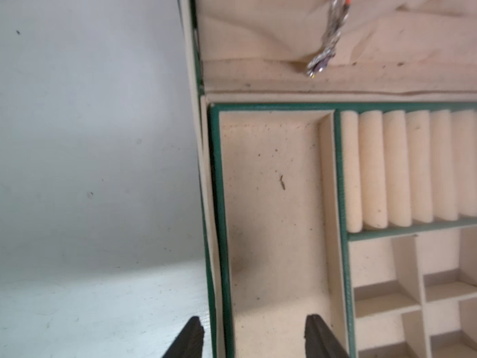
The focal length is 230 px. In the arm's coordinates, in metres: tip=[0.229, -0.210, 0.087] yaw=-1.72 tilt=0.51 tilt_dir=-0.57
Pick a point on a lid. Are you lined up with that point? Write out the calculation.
Lid: pixel (414, 44)
Spot straight below the gripper: (244, 295)
Offset right in the image ≈ 0.087 m
Offset up in the image ≈ 0.125 m
Image right, in the arm's axes = (cos(yaw), sin(yaw)) = (cos(-1.72), sin(-1.72)) = (-0.149, -0.989)
Image up, in the arm's axes = (-sin(yaw), cos(yaw)) = (0.989, -0.149)
Move = offset right × image right + offset up × image up = 0.087 × (-0.149, -0.989) + 0.125 × (0.989, -0.149) = (0.111, -0.105) m
Target = tip + move = (0.229, -0.210) + (0.111, -0.105) = (0.340, -0.315) m
Distance to move = √(0.111² + (-0.105)²) = 0.153 m
Lined up (within 0.02 m)? 0.153 ≥ 0.02, so no
